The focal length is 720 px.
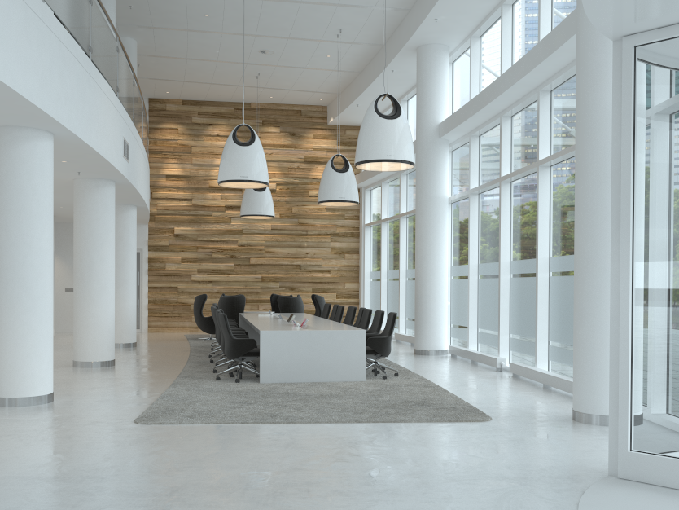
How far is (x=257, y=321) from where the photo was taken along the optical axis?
12.5 metres

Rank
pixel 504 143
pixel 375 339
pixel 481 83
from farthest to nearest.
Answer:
pixel 481 83
pixel 504 143
pixel 375 339

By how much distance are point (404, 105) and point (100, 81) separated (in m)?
10.0

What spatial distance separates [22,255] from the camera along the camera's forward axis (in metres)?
8.04

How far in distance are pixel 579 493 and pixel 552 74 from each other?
6.89 m

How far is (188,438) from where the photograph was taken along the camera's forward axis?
632 centimetres

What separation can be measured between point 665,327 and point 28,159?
6.72 metres

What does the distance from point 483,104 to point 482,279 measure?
3.25m

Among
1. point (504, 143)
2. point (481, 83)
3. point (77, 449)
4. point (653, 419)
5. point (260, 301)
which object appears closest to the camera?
point (653, 419)

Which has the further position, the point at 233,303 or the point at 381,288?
the point at 381,288

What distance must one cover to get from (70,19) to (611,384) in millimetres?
7090

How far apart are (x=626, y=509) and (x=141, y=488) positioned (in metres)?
3.10

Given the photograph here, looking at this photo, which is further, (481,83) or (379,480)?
(481,83)

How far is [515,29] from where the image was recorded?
12.1m

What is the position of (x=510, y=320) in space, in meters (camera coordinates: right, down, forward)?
(2.86, 1.10, 11.98)

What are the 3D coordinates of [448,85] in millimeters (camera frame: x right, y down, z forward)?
(2171, -3362, 14602)

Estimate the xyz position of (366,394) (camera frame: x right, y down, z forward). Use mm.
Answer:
(339, 1734, 8881)

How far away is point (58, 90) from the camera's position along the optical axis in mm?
7864

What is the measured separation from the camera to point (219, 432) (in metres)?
6.61

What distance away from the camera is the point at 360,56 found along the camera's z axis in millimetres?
17073

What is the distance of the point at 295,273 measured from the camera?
21.3 metres

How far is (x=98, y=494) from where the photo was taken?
461 cm

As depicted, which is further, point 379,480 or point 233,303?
point 233,303
